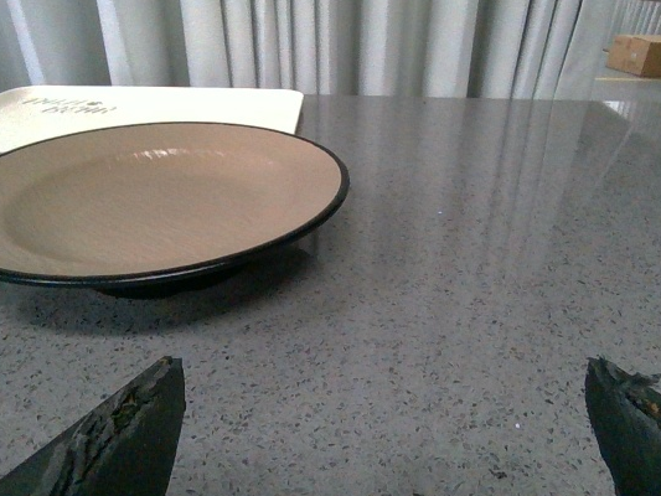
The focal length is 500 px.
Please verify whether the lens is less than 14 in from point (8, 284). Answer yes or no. yes
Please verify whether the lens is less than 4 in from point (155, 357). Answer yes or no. no
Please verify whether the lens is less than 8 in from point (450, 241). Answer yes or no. no
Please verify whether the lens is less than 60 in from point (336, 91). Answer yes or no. yes
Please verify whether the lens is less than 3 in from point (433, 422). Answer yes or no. no
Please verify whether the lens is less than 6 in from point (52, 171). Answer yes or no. no
